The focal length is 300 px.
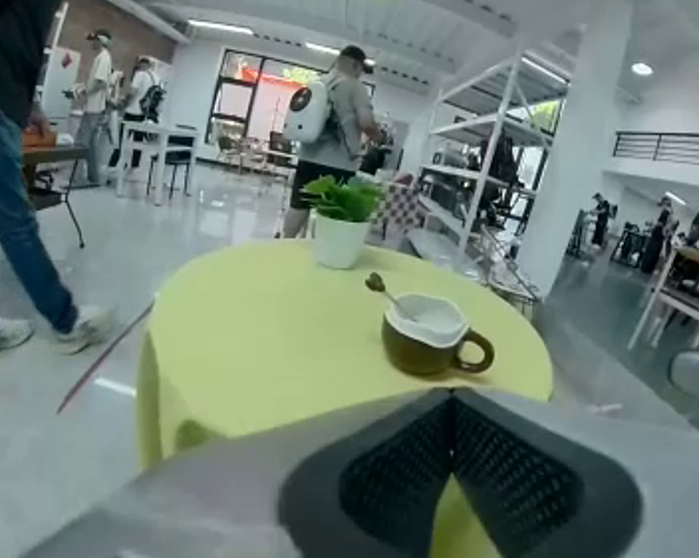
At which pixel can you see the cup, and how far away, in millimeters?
(429, 332), 292 millimeters

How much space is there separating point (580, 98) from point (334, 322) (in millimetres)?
2001

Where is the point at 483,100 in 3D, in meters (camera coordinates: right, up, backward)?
(1.210, 1.718, -2.334)

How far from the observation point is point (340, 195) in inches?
20.30

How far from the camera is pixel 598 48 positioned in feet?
3.538

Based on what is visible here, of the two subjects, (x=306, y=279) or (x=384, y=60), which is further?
(x=384, y=60)

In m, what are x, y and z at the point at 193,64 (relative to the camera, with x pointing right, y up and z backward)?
(-2.973, 3.551, -4.477)

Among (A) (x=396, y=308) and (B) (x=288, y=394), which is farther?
(A) (x=396, y=308)

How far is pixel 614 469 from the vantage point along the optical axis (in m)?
0.044

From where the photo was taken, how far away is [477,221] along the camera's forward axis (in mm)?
1852

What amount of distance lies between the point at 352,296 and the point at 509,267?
135.4 centimetres

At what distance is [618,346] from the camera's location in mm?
1282

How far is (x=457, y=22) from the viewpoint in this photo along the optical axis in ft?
8.146

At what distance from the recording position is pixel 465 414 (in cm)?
9.3

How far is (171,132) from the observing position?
286.2 cm

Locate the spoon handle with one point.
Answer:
[378,286]

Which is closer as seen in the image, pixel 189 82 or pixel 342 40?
pixel 342 40

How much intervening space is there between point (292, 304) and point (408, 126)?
4912 millimetres

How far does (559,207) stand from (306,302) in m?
1.756
